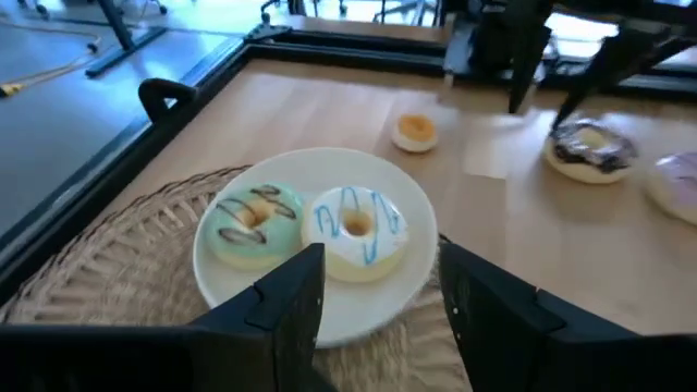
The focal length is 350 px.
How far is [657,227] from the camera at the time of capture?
1.024ft

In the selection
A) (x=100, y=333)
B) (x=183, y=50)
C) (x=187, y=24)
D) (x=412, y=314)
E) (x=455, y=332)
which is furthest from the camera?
(x=187, y=24)

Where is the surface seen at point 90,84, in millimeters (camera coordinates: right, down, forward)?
(-1816, -804, 2429)

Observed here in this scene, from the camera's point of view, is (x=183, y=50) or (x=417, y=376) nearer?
(x=417, y=376)

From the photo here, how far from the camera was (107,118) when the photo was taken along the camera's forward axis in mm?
2130

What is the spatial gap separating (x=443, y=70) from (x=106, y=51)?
3259 mm

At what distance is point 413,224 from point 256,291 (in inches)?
9.27

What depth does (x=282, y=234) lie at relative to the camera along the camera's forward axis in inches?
10.80

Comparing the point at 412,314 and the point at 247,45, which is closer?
the point at 412,314

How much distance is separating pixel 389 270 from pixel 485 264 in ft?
0.582

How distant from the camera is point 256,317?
0.061 meters

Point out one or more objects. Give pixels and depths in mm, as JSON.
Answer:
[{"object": "white plate", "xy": [351, 304], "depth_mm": 260}, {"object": "green-iced donut", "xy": [249, 221], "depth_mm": 292}, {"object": "cream donut", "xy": [356, 224], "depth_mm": 274}]

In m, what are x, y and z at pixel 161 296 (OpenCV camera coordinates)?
(-0.148, 0.076, 0.273)

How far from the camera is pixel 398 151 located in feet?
1.291

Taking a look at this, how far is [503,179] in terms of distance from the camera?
35.9 centimetres

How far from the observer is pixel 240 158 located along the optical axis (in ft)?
1.289

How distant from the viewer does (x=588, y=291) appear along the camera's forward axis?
0.272m

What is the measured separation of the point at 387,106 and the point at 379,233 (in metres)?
0.243
